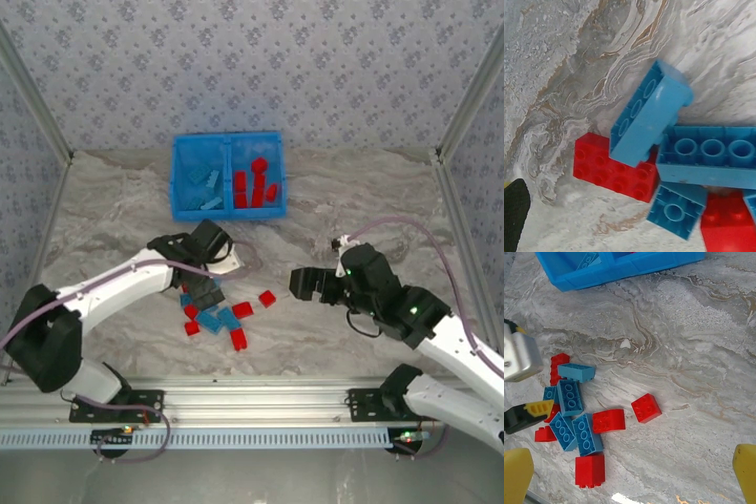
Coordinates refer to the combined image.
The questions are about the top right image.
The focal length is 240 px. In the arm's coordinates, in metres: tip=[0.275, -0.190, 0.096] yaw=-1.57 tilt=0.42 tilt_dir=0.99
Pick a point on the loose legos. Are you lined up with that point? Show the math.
Loose legos: pixel (712, 153)
Where the gripper would land: (677, 139)
Offset right in the picture ≈ 0.022 m
Offset up in the picture ≈ -0.007 m
Picture right, in the arm's axes = (cos(yaw), sin(yaw)) = (cos(-1.57), sin(-1.57)) = (0.001, -1.000)
Picture up, in the arm's axes = (-sin(yaw), cos(yaw)) = (1.000, 0.001)
Move = offset right · picture right + offset up · picture up = 0.022 · (0.001, -1.000) + (-0.007) · (1.000, 0.001) = (-0.007, -0.022) m
Target = tip + move = (0.275, -0.190) + (-0.007, -0.022) = (0.268, -0.212) m
Length of the move = √((-0.007)² + (-0.022)²) = 0.023 m
Lined up (within 0.02 m)? 0.023 ≥ 0.02, so no
